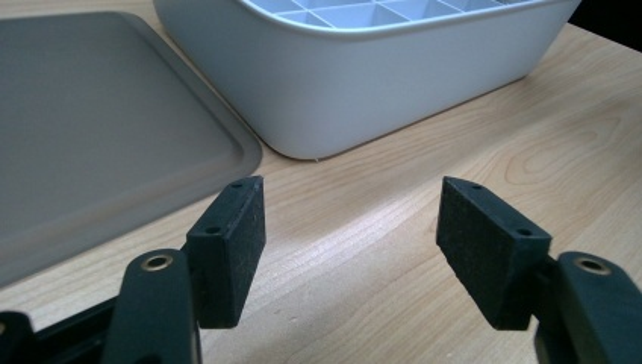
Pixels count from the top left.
Between pixel <371, 82> and the lid at <93, 114>, the one closer to the camera is pixel <371, 82>.
The scene depth at the tray wall at <379, 84> is 0.17 m.
The depth of pixel <612, 220> is 0.19 m.
Pixel <551, 100> sits 0.29 m from the camera.
